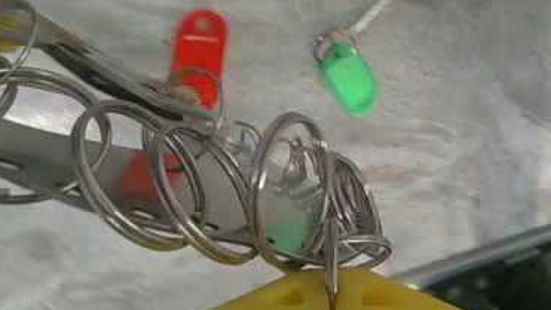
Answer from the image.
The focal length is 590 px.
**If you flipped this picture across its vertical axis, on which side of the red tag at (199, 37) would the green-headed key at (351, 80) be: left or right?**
left

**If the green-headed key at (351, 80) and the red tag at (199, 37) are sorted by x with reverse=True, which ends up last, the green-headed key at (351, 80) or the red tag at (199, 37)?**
the red tag

